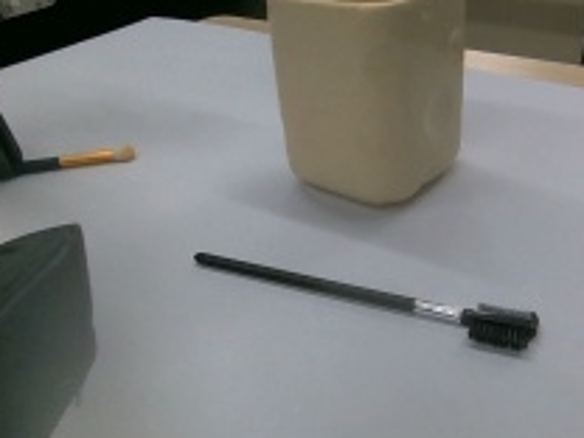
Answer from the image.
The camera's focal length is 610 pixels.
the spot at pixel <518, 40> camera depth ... 1509 mm
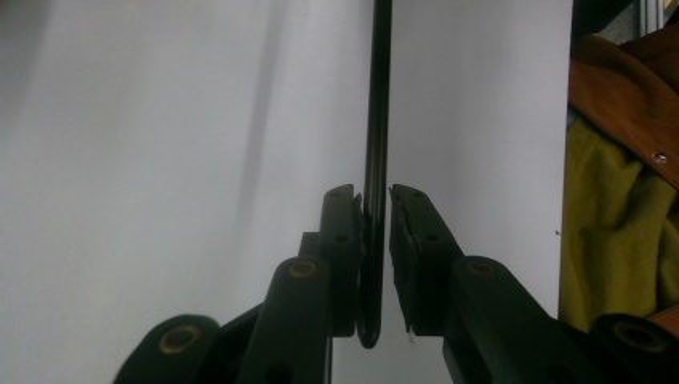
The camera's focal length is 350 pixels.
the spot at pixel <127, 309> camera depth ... 135 mm
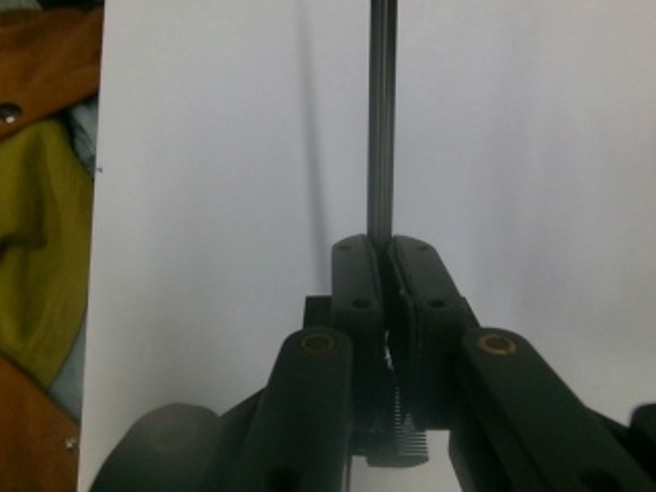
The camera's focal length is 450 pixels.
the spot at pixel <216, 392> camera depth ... 184 mm
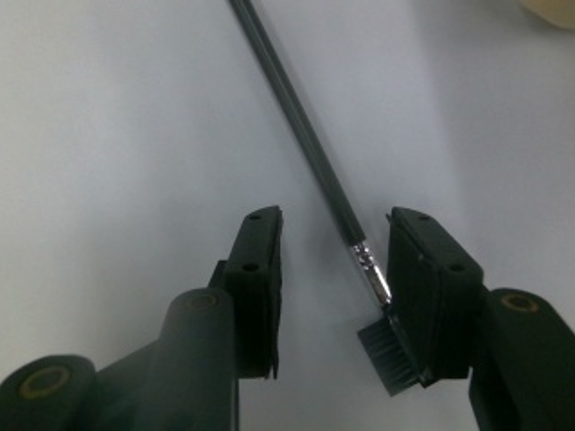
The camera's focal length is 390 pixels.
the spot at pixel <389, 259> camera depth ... 92 mm
